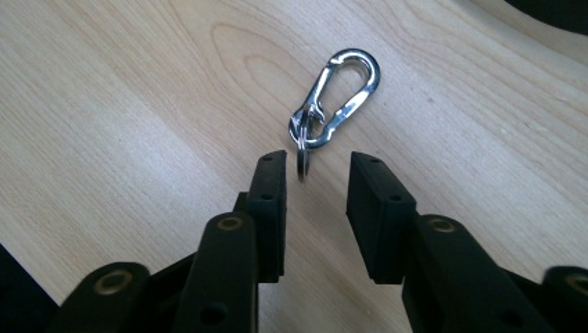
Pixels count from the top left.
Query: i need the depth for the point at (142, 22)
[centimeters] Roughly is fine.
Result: Maybe 14 cm.
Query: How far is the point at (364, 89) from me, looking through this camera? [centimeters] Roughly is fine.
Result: Roughly 13 cm.
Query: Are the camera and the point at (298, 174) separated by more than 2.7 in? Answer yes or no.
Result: Yes.
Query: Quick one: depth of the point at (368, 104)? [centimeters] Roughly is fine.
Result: 13 cm from the camera.
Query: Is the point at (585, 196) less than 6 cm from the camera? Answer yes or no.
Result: No.
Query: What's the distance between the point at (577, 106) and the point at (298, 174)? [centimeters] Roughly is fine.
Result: Roughly 12 cm.
